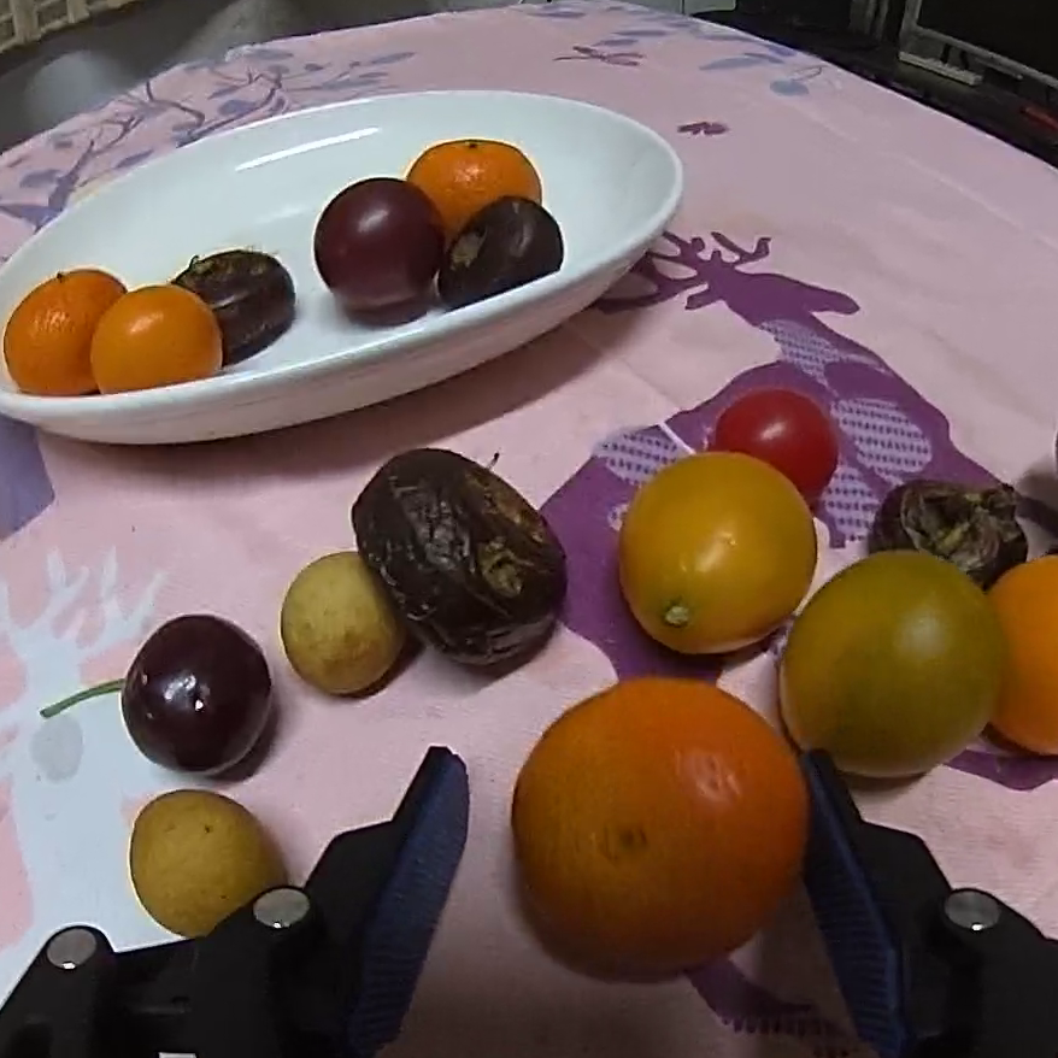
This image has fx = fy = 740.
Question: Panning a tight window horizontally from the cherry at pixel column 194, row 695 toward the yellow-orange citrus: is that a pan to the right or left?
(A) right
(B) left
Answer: (A)

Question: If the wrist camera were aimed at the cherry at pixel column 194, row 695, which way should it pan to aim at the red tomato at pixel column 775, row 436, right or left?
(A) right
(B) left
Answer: (A)

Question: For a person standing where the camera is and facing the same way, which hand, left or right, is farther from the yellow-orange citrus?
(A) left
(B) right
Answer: (A)

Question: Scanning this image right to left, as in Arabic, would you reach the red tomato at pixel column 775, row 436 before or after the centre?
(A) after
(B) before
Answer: (B)

